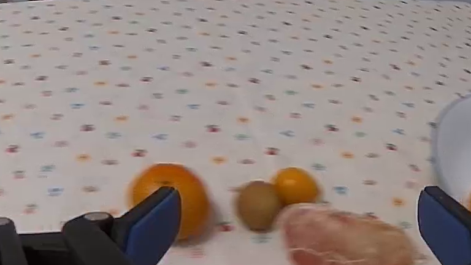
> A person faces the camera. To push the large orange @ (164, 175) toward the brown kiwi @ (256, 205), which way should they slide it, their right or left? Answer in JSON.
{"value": "left"}
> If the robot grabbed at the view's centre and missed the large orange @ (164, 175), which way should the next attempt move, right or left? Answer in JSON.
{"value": "left"}
